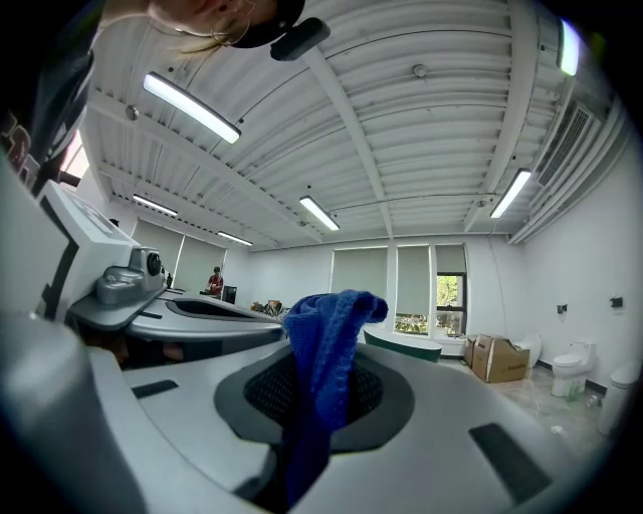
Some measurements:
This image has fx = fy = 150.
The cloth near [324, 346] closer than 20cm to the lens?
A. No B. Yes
B
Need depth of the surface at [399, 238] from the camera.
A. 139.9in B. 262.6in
A
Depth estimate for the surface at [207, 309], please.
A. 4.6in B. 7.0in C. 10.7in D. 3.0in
A
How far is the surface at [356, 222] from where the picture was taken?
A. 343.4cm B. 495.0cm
A
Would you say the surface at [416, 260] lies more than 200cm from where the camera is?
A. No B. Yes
B
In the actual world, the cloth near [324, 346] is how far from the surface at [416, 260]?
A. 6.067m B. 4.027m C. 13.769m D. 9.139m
B
